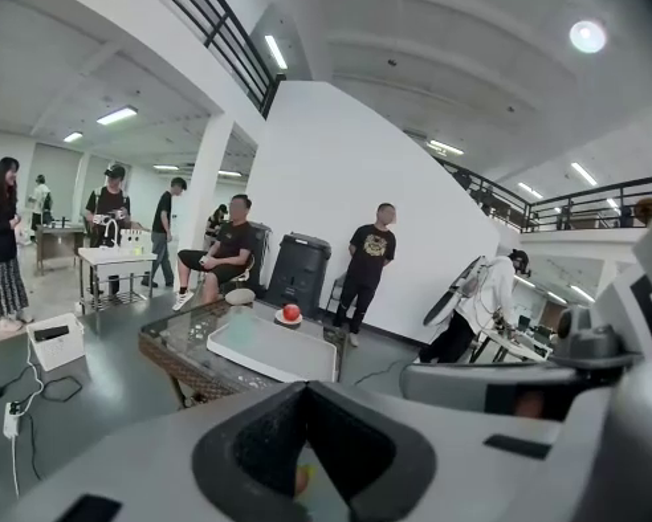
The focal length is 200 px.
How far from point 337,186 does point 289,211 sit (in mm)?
788

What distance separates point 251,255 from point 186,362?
1553 millimetres

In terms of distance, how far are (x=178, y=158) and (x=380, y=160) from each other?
4.991m

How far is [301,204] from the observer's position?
2.934 m

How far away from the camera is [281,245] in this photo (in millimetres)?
2243

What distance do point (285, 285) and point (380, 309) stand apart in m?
1.496

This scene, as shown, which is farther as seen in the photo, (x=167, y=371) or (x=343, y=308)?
(x=343, y=308)

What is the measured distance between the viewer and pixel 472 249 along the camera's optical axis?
2.746m

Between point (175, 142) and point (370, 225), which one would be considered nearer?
point (370, 225)

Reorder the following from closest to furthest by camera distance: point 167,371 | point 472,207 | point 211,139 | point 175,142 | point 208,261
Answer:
point 167,371 < point 208,261 < point 211,139 < point 472,207 < point 175,142

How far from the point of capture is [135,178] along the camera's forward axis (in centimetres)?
407.0

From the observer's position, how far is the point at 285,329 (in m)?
0.712

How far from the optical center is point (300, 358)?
574mm

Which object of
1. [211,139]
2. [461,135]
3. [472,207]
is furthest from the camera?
[461,135]

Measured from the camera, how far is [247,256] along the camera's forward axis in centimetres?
180.4

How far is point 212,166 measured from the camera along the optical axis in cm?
217.4

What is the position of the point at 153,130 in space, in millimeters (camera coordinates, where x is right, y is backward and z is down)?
(-3256, -2784, -2733)

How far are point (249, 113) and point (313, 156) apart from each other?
1150 millimetres

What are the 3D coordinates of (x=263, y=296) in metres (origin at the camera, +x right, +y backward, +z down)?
(-0.882, -2.682, 0.488)

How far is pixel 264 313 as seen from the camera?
0.875 meters

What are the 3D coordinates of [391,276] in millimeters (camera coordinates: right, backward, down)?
(949, -2857, 208)

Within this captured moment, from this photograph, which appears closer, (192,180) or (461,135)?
(192,180)

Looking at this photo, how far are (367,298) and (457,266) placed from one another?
1.626 metres
